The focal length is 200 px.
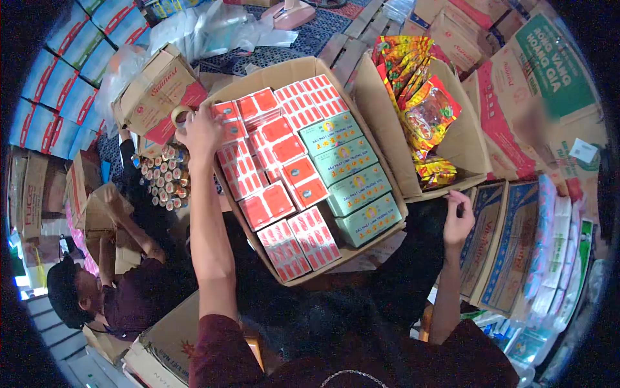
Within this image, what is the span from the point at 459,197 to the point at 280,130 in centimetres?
44.6

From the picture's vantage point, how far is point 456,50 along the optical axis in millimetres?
513

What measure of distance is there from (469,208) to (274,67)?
59.8 cm

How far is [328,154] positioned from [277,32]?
3.678 ft

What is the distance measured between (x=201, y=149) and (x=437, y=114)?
1.965 ft

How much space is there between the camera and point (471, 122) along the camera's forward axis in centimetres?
43.3

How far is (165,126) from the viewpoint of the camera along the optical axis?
0.592 m

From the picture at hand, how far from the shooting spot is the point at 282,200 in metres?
0.443

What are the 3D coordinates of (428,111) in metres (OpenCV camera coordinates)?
(0.333, -0.234, 0.453)

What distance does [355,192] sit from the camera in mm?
437

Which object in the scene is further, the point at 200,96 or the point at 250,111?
the point at 200,96

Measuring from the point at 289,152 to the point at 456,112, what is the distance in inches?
21.65

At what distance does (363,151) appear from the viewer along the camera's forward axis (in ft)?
1.474

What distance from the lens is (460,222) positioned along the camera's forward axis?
34.2 cm

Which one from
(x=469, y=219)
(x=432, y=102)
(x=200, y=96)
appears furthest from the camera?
(x=200, y=96)

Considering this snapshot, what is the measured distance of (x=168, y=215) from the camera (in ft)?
2.519

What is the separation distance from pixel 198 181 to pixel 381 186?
387 millimetres

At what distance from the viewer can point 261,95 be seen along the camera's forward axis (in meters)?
0.472

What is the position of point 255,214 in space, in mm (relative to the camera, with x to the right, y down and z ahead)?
(-122, 44, 435)

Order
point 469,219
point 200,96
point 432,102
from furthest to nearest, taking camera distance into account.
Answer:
point 200,96, point 432,102, point 469,219

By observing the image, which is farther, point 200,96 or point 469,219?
point 200,96

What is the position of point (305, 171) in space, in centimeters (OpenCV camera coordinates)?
(-1.0, -5.4, 45.8)

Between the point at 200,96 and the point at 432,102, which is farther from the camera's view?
the point at 200,96
